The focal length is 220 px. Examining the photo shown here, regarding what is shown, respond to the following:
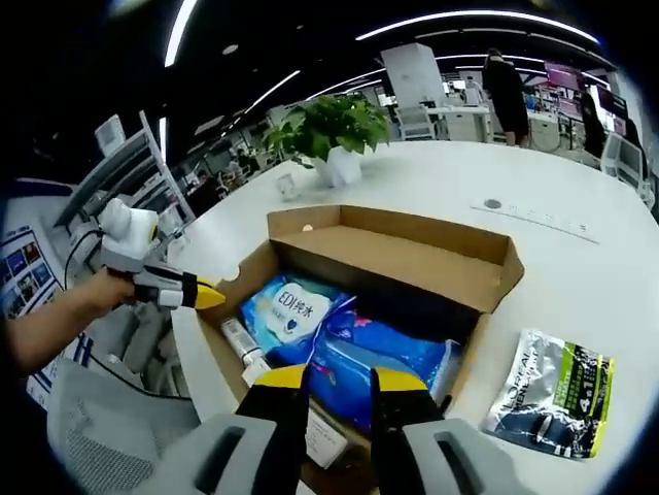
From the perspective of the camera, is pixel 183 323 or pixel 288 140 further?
pixel 288 140

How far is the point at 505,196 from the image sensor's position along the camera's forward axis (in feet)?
1.150

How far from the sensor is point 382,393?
8.0 centimetres

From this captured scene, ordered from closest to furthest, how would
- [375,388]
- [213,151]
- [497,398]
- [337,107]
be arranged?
[375,388]
[497,398]
[337,107]
[213,151]

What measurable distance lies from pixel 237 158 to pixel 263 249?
254.15 inches

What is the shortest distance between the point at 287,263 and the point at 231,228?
21.94 inches

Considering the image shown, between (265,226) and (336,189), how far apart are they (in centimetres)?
24.6

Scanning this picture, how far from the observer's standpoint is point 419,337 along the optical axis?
0.557 feet

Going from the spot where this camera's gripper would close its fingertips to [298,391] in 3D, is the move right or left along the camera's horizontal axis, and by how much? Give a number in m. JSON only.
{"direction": "left", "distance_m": 0.028}

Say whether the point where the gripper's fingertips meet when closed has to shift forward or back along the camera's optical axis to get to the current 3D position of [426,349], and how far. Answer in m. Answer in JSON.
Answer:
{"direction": "forward", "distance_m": 0.025}

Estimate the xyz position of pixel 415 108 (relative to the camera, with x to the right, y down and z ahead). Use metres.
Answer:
(1.074, -2.202, 2.333)

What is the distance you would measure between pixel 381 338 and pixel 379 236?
18.1 centimetres

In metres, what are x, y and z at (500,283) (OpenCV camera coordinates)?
(0.146, 0.016, 0.157)

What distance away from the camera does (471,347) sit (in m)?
0.106

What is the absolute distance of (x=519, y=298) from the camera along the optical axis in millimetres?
195

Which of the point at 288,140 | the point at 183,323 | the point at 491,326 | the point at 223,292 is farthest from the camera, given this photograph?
the point at 288,140

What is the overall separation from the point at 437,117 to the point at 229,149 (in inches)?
215.91

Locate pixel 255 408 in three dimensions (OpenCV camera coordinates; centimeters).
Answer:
(-3.0, 5.1, 6.2)

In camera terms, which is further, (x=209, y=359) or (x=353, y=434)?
(x=209, y=359)

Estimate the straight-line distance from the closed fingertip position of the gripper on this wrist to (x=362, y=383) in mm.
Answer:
32

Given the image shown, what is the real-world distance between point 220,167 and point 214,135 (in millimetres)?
1041

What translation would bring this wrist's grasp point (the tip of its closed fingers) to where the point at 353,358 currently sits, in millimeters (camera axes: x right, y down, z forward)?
(0, 18, 34)

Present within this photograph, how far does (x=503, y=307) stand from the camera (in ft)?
0.648

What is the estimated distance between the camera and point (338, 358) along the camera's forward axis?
16.7cm

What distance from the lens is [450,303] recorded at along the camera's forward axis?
14.1 centimetres

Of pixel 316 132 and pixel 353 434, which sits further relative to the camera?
pixel 316 132

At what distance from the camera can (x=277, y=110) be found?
516.9 cm
